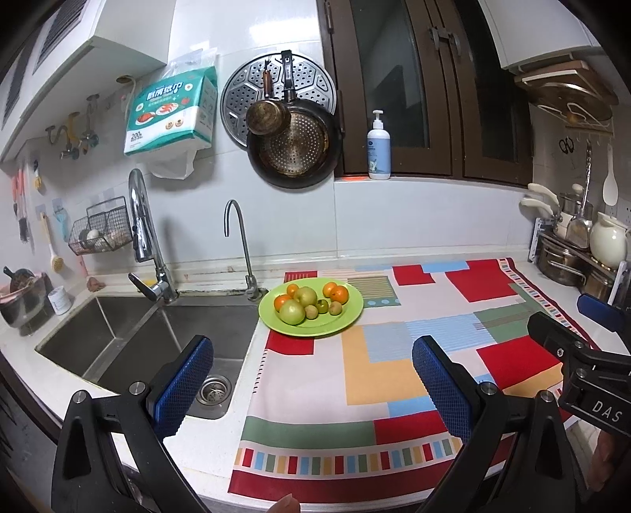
Query: Give me the range from the camera to the plate at column 347, row 316.
Result: 0.460 m
Query: How far from the plate at column 347, row 316 is pixel column 488, row 184?
Result: 0.618 m
Query: Going by depth from the camera, is pixel column 198, row 421 the nearer one relative to pixel column 366, row 221?
Result: yep
Query: What distance separates pixel column 488, row 184 from the camera?
Result: 0.586 m
Query: Tell me which of pixel column 121, row 219 and pixel column 219, row 90 sits nearer to the lens.
Result: pixel column 219, row 90
Query: distance pixel column 512, row 229 and pixel column 121, row 219
Result: 1.310 m
Query: Estimate how far from the lens pixel column 210, row 312 is.
Result: 0.565 m
